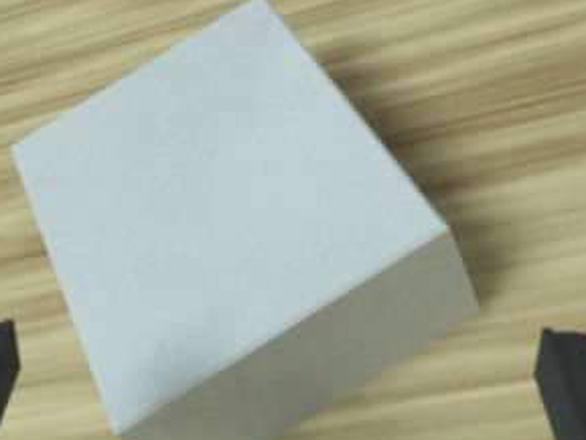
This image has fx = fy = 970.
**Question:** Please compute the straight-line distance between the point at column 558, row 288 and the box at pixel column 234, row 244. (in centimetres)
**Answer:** 5.9 centimetres

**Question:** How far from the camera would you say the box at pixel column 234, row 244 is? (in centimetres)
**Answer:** 16.9 centimetres

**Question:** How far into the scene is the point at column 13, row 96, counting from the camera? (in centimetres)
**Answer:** 26.2 centimetres

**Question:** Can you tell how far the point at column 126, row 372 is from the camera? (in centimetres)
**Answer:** 16.1 centimetres

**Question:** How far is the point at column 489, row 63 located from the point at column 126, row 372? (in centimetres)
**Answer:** 10.5 centimetres

